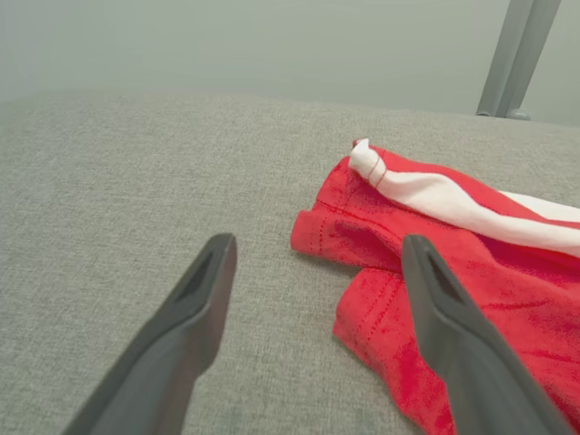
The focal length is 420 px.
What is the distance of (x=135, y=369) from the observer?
2.77 inches

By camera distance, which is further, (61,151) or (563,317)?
(61,151)

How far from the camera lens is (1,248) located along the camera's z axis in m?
0.203

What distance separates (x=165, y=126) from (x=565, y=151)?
10.83 inches

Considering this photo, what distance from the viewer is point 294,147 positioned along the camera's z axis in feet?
0.899

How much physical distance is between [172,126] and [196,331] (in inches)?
9.43

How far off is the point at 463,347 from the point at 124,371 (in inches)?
2.35

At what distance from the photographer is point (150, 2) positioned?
581 millimetres

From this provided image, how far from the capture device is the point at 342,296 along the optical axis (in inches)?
6.46

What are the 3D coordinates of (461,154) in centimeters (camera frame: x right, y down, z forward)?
(11.3, -4.1, 27.1)

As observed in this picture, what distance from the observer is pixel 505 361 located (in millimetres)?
70

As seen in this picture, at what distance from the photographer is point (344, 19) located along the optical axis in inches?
22.61

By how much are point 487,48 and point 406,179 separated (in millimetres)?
521

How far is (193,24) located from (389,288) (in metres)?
0.553

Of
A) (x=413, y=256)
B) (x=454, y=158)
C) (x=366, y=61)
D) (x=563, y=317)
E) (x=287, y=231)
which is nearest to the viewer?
(x=413, y=256)

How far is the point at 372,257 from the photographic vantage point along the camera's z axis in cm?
17.6

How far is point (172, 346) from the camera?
0.075 metres

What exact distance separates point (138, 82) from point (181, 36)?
0.362 feet

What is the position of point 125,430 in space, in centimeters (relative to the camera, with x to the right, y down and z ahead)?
(-2.4, 3.2, 6.2)

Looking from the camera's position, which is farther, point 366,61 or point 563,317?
point 366,61

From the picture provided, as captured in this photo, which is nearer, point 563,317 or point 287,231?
point 563,317

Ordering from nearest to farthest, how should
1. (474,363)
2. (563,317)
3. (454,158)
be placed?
(474,363)
(563,317)
(454,158)

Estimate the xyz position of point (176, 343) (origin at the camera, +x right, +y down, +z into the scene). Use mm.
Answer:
(-20, 23, 76)
